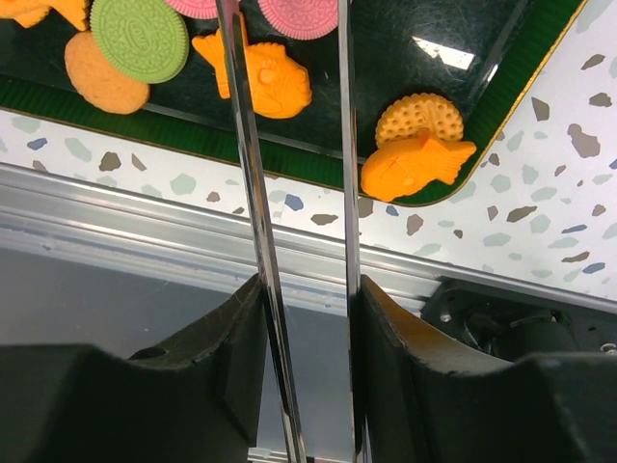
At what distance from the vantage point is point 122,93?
207 millimetres

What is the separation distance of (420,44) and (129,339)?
390 mm

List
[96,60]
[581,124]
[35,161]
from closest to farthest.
[96,60], [581,124], [35,161]

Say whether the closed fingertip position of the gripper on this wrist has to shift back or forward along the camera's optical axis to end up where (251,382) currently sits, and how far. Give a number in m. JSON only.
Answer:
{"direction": "back", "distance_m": 0.049}

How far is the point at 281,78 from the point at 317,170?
6.1 cm

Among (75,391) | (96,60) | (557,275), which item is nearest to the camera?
(75,391)

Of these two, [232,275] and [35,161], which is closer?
[35,161]

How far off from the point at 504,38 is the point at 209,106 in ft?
0.529

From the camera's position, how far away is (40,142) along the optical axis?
246 millimetres

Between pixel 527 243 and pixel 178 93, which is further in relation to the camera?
pixel 527 243

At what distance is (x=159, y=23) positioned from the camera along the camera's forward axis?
0.178 metres

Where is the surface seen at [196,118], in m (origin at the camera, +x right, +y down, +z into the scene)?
(-0.072, -0.071, 0.225)

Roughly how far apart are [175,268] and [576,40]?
0.311 meters

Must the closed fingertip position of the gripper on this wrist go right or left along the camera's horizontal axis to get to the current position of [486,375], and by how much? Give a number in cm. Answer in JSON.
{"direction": "right", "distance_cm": 2.1}

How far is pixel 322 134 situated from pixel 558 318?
0.272m

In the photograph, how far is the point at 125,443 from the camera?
0.136 feet

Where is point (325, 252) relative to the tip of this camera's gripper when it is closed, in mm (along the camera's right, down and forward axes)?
(9, -6, 155)

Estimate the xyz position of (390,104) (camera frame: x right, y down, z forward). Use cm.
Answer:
(4.2, -7.5, 21.4)

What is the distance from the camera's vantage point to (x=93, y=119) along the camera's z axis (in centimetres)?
21.3

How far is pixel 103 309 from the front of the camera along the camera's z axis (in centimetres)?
36.8

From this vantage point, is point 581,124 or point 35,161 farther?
point 35,161

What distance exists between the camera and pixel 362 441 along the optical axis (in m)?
0.118

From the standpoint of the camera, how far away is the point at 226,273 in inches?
12.79

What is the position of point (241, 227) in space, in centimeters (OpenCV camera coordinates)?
(-5.7, -0.8, 28.9)

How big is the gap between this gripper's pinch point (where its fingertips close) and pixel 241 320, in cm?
5.6

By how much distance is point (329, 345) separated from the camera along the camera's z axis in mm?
394

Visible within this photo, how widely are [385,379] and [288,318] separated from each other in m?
0.283
